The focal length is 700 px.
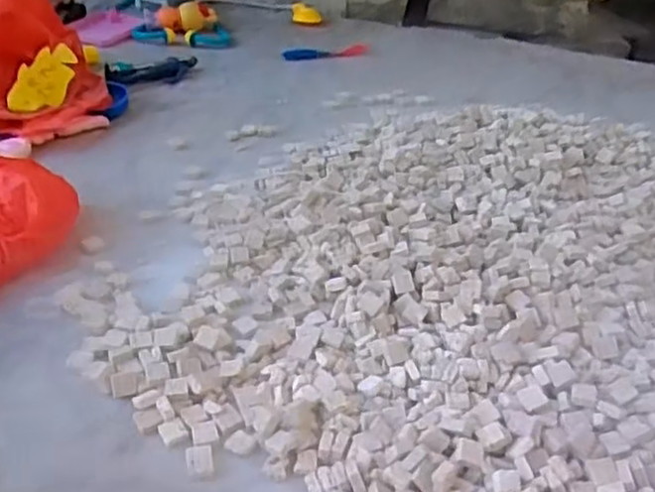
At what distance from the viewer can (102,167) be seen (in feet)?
2.31

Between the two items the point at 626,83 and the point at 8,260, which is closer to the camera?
the point at 8,260

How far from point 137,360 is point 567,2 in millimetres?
999

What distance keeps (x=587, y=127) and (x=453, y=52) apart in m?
0.32

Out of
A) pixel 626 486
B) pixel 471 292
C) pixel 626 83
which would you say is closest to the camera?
pixel 626 486

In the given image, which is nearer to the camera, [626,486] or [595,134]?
[626,486]

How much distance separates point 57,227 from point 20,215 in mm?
30

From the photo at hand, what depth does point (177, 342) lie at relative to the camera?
0.49 metres

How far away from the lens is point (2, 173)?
56.3cm

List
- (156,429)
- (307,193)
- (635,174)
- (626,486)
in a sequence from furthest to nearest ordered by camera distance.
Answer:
1. (635,174)
2. (307,193)
3. (156,429)
4. (626,486)

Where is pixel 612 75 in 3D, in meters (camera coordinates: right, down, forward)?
(0.440, -0.262, 1.080)

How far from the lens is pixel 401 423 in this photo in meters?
0.45

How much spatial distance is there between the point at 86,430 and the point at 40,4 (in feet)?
1.82

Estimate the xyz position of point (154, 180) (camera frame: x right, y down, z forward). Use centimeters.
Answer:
(-16.9, -6.5, 68.6)

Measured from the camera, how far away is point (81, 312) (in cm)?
51.9

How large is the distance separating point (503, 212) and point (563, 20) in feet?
2.35

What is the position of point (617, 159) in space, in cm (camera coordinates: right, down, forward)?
(30.2, -9.0, 73.0)

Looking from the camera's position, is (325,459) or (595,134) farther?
(595,134)

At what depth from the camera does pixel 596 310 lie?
51.0cm

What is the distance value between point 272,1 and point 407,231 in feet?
2.22

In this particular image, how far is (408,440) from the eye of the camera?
0.43m

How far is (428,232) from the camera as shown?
1.926ft

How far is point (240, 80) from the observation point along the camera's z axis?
0.92 m
